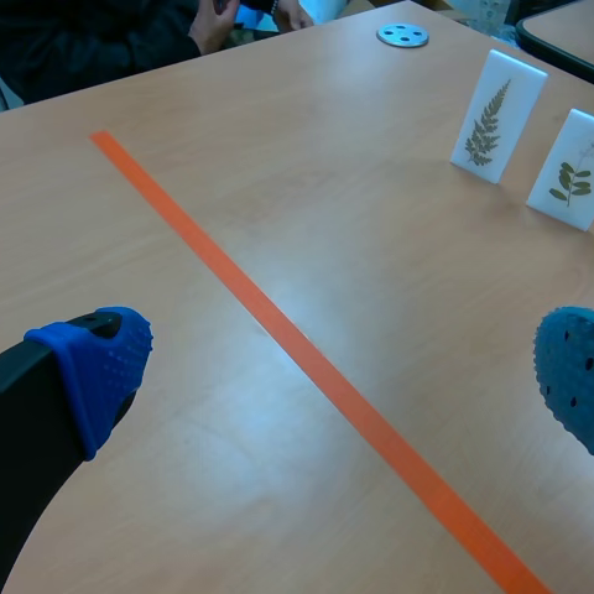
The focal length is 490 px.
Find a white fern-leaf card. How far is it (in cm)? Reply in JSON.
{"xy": [498, 116], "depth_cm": 45.5}
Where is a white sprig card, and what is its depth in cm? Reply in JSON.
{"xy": [583, 168], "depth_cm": 42.7}
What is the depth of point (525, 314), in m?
0.387
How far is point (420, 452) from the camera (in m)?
0.311
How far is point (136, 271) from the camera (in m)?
0.391
